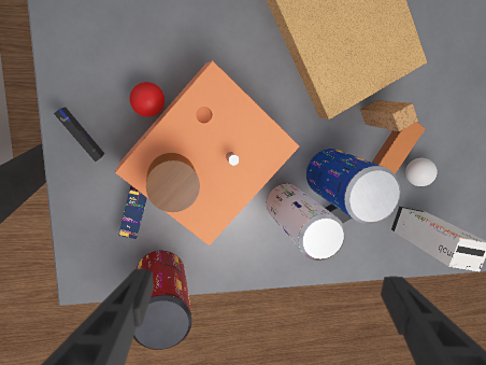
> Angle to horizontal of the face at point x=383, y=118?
About 90 deg.
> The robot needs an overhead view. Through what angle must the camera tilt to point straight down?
About 19 deg.
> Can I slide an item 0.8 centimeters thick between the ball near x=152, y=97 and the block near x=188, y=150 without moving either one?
No.
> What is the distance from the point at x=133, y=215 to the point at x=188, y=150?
About 11.6 centimeters.
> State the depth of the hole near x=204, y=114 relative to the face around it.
About 0.9 centimeters.
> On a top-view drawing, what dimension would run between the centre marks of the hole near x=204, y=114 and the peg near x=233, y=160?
About 5.6 centimeters.
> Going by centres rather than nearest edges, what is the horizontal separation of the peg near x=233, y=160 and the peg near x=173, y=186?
About 7.0 centimeters.
